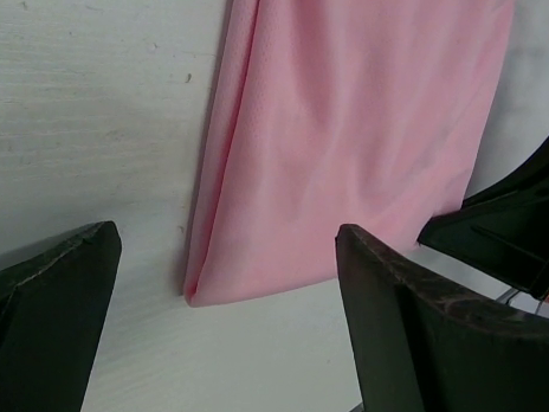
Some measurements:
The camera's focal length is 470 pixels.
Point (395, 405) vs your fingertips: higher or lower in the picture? Lower
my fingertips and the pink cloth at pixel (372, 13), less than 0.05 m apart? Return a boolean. False
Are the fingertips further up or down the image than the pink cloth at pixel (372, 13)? Down
